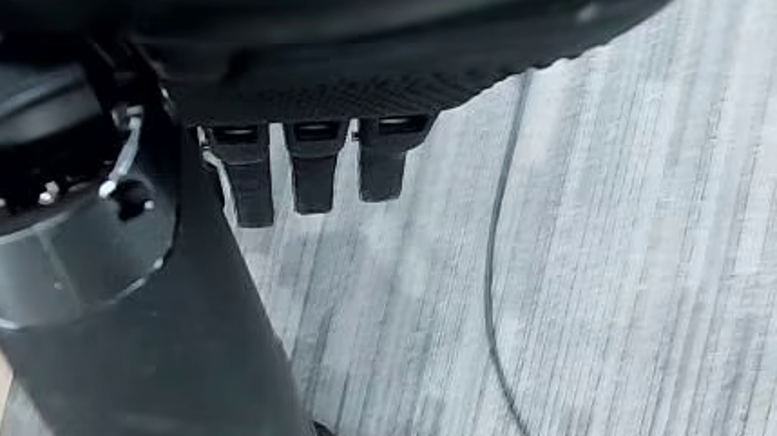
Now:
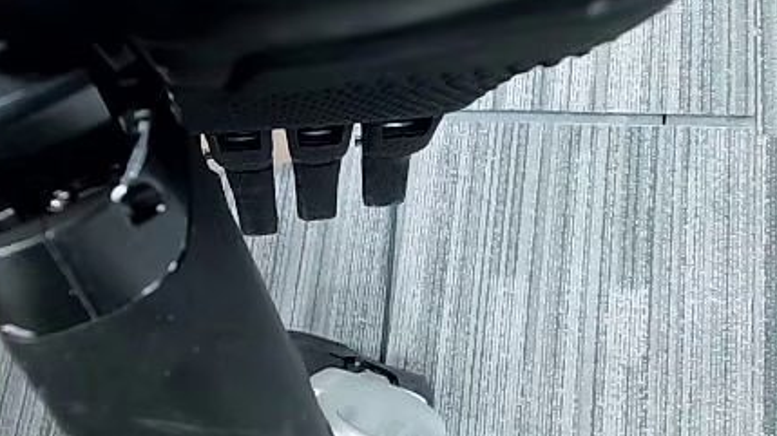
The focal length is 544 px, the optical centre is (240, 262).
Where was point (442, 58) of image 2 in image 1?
on the gripper
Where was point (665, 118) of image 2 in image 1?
out of view
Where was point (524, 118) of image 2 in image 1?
out of view
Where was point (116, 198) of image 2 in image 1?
moved
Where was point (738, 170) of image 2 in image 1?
out of view
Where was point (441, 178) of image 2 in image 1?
out of view
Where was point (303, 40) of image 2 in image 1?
on the gripper
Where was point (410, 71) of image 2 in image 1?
on the gripper
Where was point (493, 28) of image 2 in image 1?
on the gripper
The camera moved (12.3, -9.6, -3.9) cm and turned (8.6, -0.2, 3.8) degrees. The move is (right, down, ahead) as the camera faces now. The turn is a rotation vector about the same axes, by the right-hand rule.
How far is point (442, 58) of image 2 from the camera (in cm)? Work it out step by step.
In image 1: it moves with the camera, so can't triangulate
Depth ≈ 5.6 cm
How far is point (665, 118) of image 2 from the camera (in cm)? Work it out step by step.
In image 1: out of view, so can't triangulate
Depth ≈ 51.0 cm
